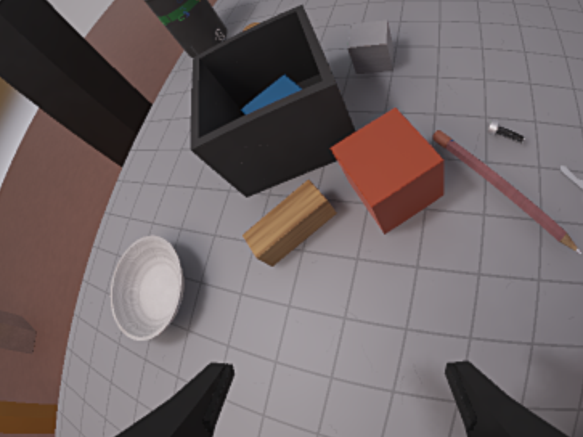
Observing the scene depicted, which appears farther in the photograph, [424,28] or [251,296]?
[424,28]

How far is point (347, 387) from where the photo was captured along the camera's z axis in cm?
21.0

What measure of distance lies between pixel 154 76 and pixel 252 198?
2357mm

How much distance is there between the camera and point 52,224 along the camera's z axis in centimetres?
210.2

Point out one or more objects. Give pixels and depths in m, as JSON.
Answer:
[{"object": "block", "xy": [289, 224], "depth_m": 0.241}, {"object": "bowl", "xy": [146, 288], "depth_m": 0.306}, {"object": "pencil", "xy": [505, 188], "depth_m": 0.204}, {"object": "bin", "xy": [278, 127], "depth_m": 0.228}, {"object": "cube", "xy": [391, 169], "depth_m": 0.197}, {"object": "bolt", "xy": [503, 132], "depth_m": 0.218}]

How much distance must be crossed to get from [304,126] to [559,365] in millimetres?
240

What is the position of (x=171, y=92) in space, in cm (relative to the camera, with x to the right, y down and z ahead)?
(-16.6, -16.6, 42.0)

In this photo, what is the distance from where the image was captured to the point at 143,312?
29.6 cm

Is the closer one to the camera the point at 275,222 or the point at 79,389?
the point at 275,222

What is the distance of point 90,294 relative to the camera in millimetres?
345

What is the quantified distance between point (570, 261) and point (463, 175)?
103 millimetres

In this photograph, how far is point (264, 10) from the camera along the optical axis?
41.6cm

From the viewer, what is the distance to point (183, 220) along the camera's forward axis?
32.1cm

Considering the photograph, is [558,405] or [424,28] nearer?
[558,405]

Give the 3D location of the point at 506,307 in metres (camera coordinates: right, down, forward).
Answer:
(0.138, 0.060, 0.186)

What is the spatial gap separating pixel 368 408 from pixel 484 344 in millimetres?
87

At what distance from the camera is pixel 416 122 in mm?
260

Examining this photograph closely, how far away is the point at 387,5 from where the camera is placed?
32.9cm
